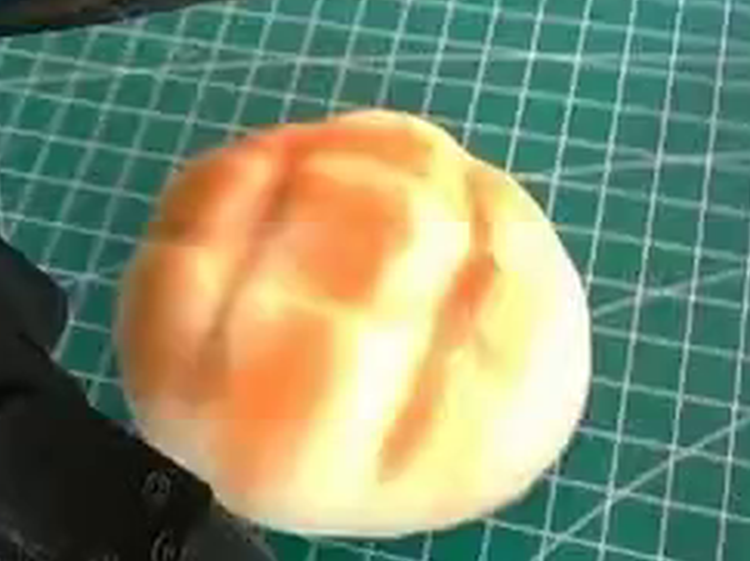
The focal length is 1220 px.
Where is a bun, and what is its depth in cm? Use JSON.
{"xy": [353, 322], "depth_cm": 17.8}
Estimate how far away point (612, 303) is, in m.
0.225
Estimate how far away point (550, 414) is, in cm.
18.7
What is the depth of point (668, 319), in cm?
22.2
